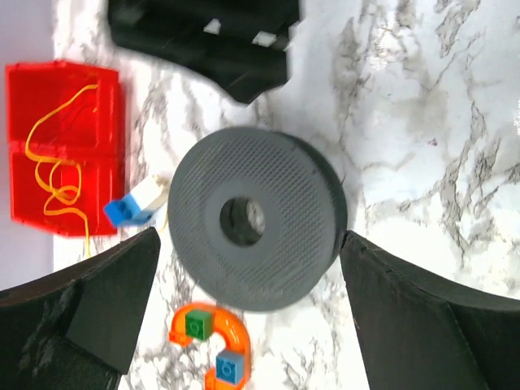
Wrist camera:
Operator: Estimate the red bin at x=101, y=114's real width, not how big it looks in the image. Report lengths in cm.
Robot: 18.2 centimeters
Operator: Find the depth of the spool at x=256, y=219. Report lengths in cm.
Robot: 40.5 centimeters
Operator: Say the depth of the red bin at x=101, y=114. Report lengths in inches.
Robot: 17.5 inches
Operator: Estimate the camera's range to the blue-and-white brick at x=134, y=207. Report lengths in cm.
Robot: 43.7 centimeters
